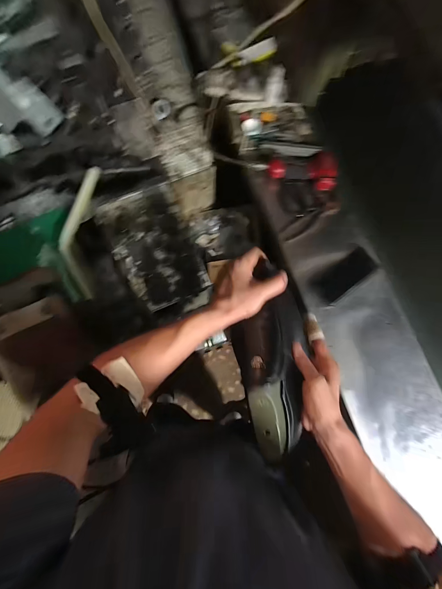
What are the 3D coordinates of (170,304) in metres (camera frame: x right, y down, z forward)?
(-0.165, 0.031, 0.888)

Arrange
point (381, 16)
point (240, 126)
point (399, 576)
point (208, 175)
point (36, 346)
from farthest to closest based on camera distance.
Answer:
1. point (208, 175)
2. point (240, 126)
3. point (381, 16)
4. point (36, 346)
5. point (399, 576)

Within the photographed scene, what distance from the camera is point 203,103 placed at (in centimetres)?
91.1

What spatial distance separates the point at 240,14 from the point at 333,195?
2.249ft

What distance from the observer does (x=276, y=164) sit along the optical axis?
739 mm

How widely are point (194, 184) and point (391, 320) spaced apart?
78.7 cm

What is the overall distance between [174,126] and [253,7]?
0.444 metres

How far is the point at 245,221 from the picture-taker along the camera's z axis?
1.359m

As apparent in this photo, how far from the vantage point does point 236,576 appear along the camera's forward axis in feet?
0.698

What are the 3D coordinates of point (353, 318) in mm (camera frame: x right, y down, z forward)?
(338, 61, 692)

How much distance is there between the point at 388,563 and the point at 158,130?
1.080m

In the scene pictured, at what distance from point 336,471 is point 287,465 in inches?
3.10

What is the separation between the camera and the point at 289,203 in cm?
78.0

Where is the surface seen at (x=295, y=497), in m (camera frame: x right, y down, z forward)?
(0.110, 0.300, 0.403)

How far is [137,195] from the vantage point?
0.728 m

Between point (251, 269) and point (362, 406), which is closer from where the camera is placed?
point (251, 269)

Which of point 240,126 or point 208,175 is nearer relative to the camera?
point 240,126

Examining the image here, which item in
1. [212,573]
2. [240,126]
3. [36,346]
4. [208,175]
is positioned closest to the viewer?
[212,573]

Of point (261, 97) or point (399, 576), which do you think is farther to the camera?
point (261, 97)

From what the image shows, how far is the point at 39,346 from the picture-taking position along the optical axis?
446 millimetres

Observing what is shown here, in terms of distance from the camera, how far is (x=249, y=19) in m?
0.885

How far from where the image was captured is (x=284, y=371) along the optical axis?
0.402 metres

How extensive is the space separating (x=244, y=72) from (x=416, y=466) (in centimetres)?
112.2
